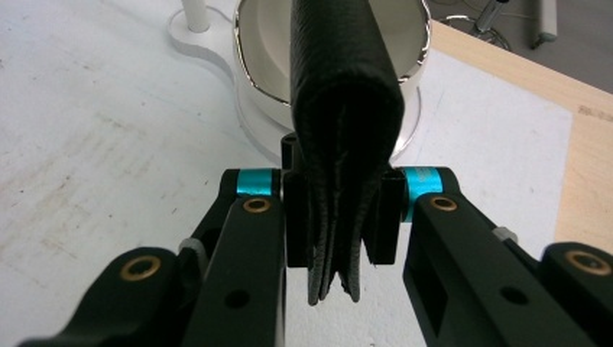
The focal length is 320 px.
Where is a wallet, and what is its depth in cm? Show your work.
Pixel: (344, 122)
Edge pixels: (301, 151), (392, 151)
Size in the image = 392 - 301 = 91 px
True size ≈ 1.9 cm
Distance from the camera = focal length · true size / size in the image = 320 · 1.9 / 91 = 6.7 cm
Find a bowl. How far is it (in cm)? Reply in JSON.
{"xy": [258, 58], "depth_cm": 22.4}
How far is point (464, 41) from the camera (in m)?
0.380
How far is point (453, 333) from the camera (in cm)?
5.9
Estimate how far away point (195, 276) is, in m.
0.067
